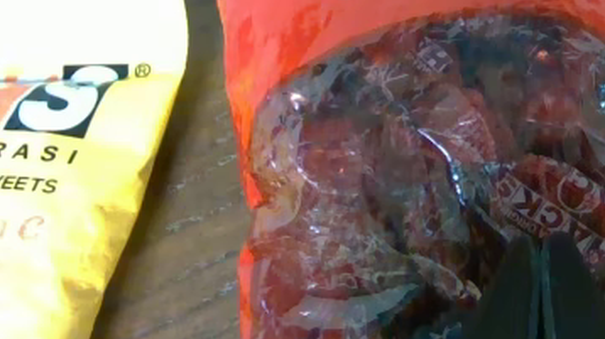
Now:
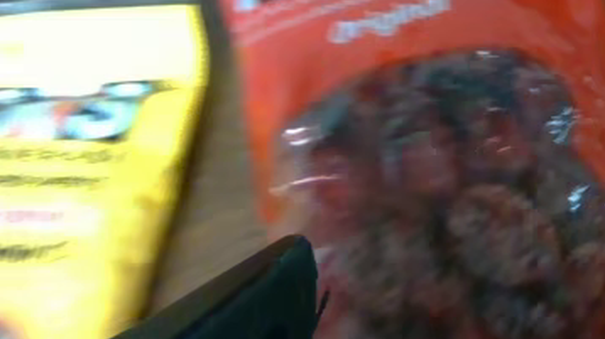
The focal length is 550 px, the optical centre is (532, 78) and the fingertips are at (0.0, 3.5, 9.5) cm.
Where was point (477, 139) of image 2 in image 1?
[518, 108]
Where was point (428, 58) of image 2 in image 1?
[455, 16]
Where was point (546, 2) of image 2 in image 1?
out of view
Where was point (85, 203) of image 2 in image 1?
[31, 210]
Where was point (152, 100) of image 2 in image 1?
[121, 87]
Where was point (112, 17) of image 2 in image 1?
out of view
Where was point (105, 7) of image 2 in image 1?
out of view
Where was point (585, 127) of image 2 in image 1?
out of view
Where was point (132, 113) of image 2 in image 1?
[96, 102]
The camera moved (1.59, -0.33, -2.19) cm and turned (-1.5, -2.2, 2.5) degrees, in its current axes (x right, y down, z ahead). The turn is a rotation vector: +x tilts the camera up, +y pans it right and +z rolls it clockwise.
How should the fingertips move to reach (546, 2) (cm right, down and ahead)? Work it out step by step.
Match in image 1: out of view, so can't triangulate
Depth ~ 14.6 cm
Right of the camera = (x - centre x) * depth / focal length = (546 - 532) * 14.6 / 550 = 0.4 cm
Down from the camera = (y - centre y) * depth / focal length = (2 - 78) * 14.6 / 550 = -2.0 cm
Offset = (right, down, depth) - fingertips = (0.4, -2.0, 14.6) - (0.0, 3.5, 9.5) = (0.4, -5.5, 5.1) cm
Is that point where the fingertips would close? no
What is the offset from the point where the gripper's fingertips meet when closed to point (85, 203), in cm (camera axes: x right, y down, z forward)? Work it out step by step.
Match in image 1: (31, 210)
Lens distortion: too large to triangulate
Depth ~ 13.3 cm
Right of the camera ~ -11.0 cm
Down from the camera ~ 3.1 cm
Offset = (right, down, depth) - fingertips = (-11.0, 3.1, 13.3) - (0.0, 3.5, 9.5) = (-11.0, -0.4, 3.8) cm
Is that point where the fingertips would close? no
